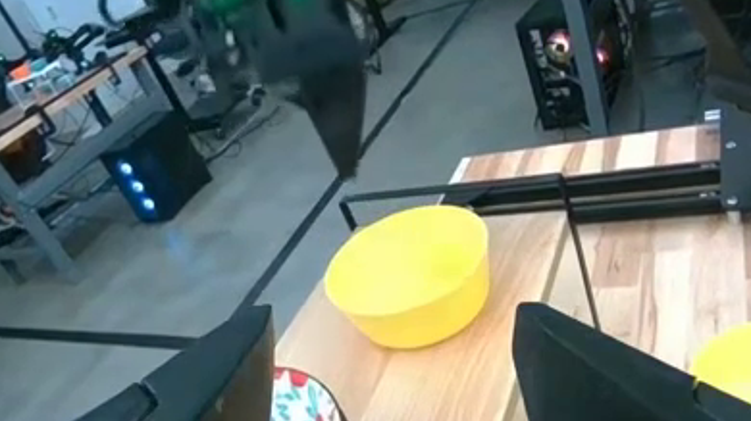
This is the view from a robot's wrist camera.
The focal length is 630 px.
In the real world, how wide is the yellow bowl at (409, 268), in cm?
approx. 11.2 cm

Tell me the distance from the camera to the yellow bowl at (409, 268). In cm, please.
approx. 44.2 cm

